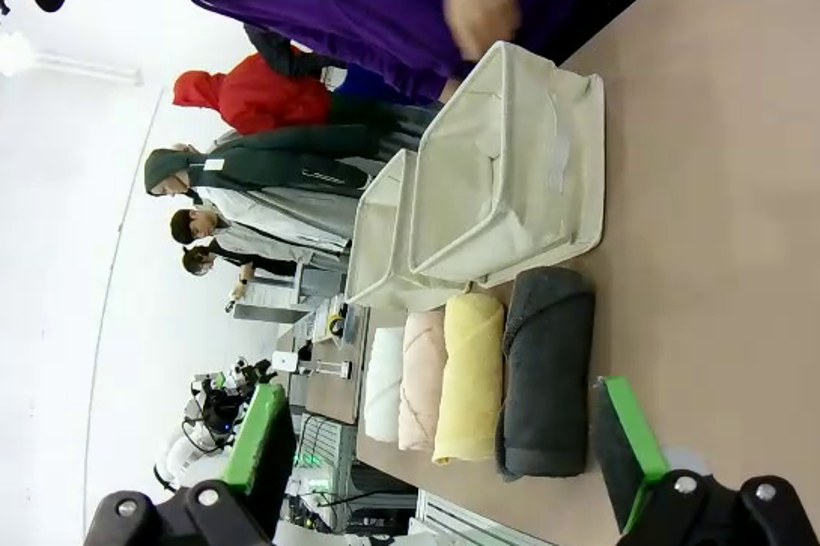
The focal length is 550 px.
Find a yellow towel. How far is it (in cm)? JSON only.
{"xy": [470, 408], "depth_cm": 64.8}
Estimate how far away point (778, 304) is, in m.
0.352
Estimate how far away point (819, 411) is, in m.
0.299
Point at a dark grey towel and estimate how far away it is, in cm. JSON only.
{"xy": [543, 423], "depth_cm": 49.2}
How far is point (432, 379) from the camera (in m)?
0.804
